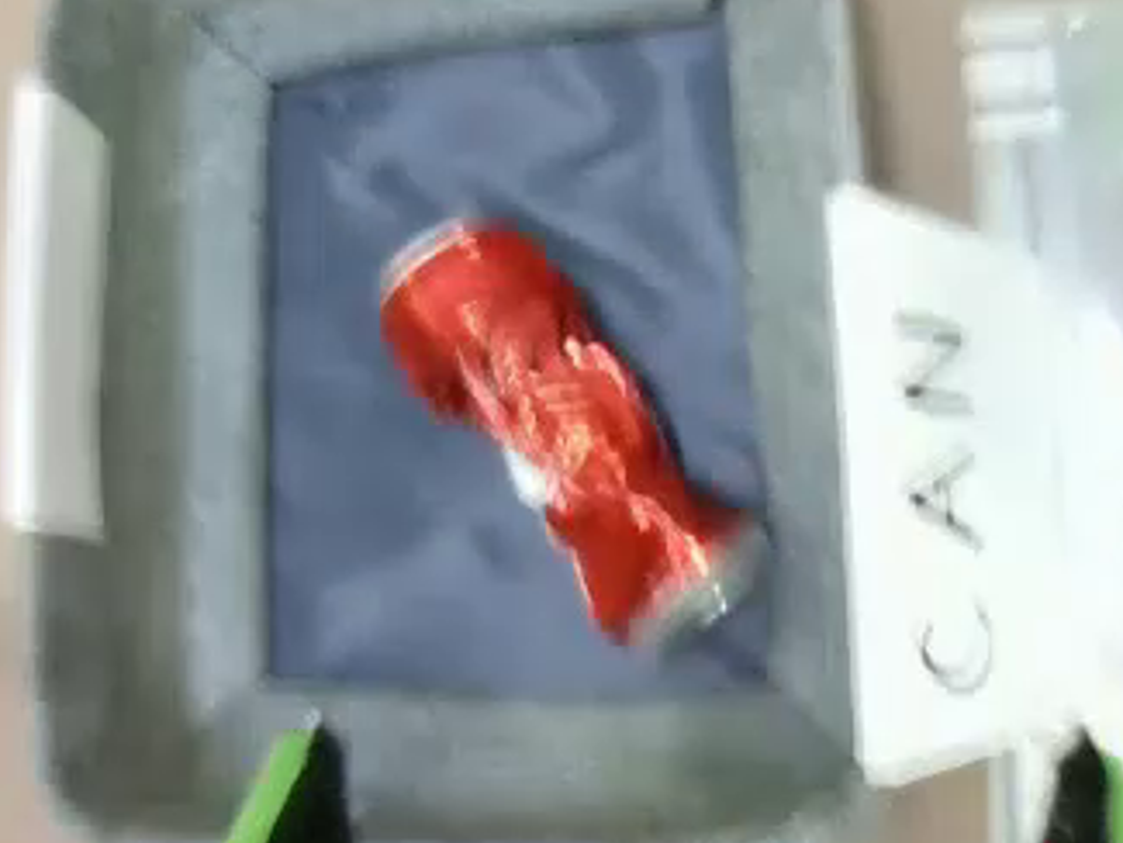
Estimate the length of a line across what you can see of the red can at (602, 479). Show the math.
Actual span ~ 13.2 cm
Endpoints: (423, 245), (711, 621)
Span in pixels = sqrt((711 - 423)**2 + (621 - 245)**2) = 474 px
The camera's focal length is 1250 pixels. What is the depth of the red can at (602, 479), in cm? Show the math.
Distance = focal length * actual span / span in pixels = 1250 * 13.2 / 474 = 34.8 cm
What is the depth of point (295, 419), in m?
0.401
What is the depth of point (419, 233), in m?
0.400
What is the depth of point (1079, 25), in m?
0.500
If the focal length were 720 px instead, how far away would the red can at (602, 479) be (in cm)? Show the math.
Distance = focal length * actual span / span in pixels = 720 * 13.2 / 474 = 20.1 cm
